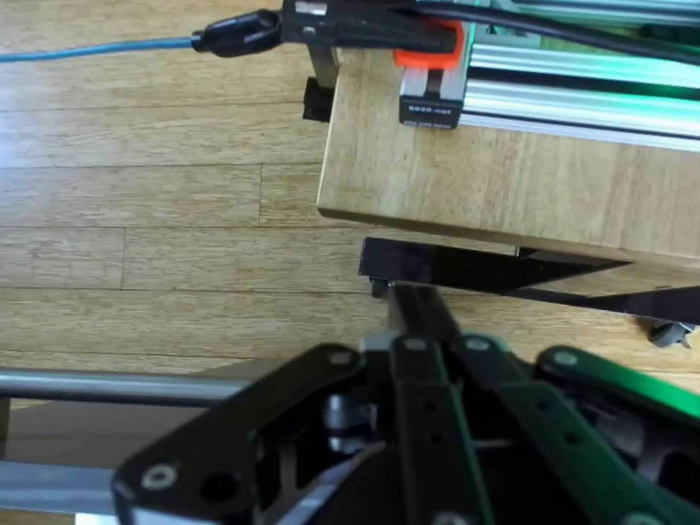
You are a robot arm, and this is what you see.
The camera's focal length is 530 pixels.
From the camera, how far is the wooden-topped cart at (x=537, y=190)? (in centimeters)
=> 34.9 centimeters
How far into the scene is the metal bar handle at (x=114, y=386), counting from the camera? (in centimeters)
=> 25.5 centimeters
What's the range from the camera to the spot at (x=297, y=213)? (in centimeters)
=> 111.4 centimeters
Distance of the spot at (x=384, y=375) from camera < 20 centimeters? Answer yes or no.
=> yes
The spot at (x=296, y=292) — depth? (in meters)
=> 1.096 meters
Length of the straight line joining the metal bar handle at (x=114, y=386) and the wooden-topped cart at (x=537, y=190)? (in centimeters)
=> 27.4 centimeters
